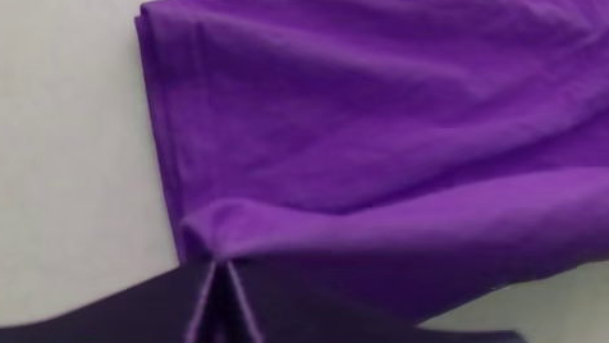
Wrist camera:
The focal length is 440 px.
Operator: Let me know the depth of the point at x=502, y=76. I need it in millimeters.
Robot: 286
Operator: what is distance of the point at x=527, y=302 to the camera
I need it in millimeters.
Robot: 299
Operator: Say how much deeper the point at x=503, y=161 sits than the point at x=30, y=62. I need it in millimeters.
Robot: 59
Operator: Which has more distance from the camera: the point at x=164, y=241 or the point at x=506, y=321?
Robot: point at x=506, y=321
Operator: Straight-line distance, the point at x=506, y=321 to the point at x=527, y=302? I need it in millimeters.
Robot: 25
Operator: i need the depth for the point at x=18, y=33
I need it in millimeters.
Robot: 224
